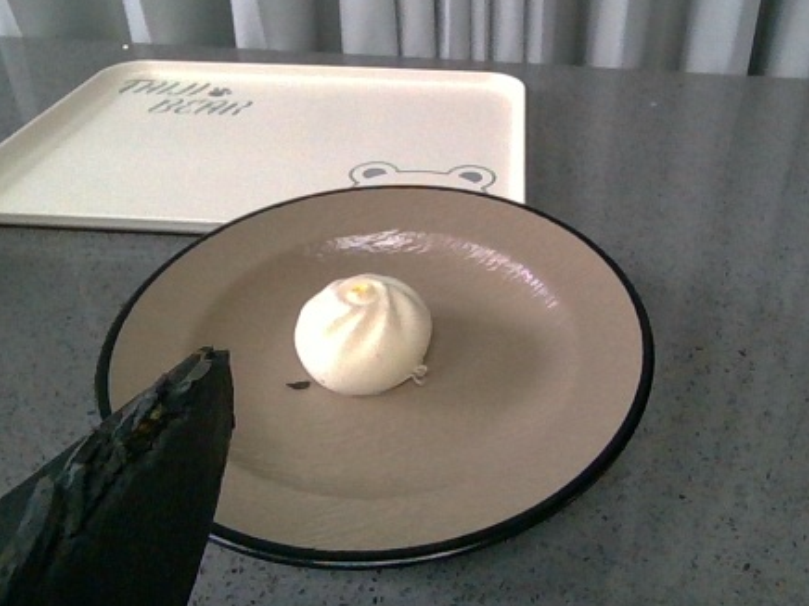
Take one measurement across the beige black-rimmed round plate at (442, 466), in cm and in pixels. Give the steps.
Physical span: about 21.2 cm
Edges: (97, 377), (652, 377)
Apparent span = 652 - 97 = 555 px
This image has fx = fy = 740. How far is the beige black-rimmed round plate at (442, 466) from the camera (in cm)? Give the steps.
Depth = focal length * physical span / apparent span = 740 * 21.2 / 555 = 28.3 cm
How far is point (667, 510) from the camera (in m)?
0.287
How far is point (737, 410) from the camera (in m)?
0.333
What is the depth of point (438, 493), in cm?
25.9
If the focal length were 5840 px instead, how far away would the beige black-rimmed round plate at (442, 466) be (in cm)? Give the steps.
Depth = focal length * physical span / apparent span = 5840 * 21.2 / 555 = 223.1 cm
